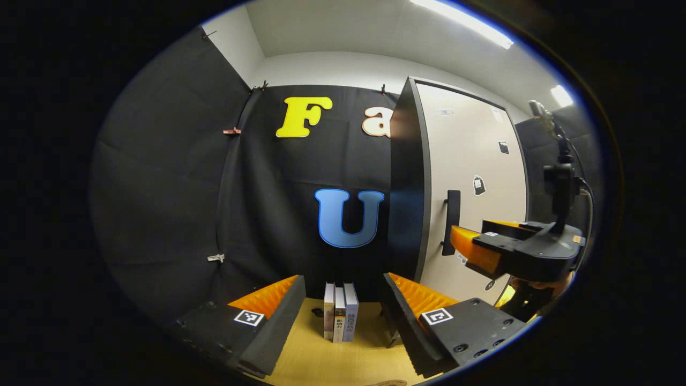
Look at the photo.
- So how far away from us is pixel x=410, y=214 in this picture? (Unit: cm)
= 40.6
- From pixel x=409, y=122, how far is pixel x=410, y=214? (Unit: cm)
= 28.3
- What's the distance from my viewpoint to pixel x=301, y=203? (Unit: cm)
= 77.2
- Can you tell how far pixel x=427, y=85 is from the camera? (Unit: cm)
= 33.4
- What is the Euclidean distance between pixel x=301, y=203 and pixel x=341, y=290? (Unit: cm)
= 45.8
